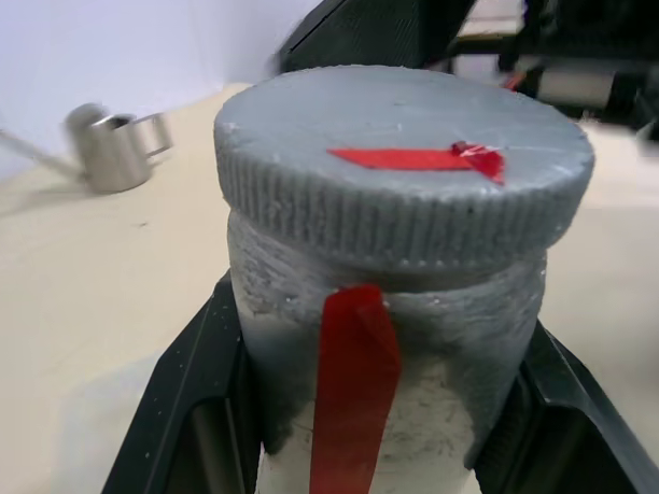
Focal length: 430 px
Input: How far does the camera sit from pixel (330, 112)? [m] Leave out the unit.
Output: 0.060
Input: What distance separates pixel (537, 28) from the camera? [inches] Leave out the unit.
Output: 4.1
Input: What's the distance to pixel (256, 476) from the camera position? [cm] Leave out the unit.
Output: 7.0
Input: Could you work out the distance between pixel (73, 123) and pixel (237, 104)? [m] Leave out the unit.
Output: 0.457
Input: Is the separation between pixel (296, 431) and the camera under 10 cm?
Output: yes
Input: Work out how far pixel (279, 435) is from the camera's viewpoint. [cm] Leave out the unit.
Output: 6.6
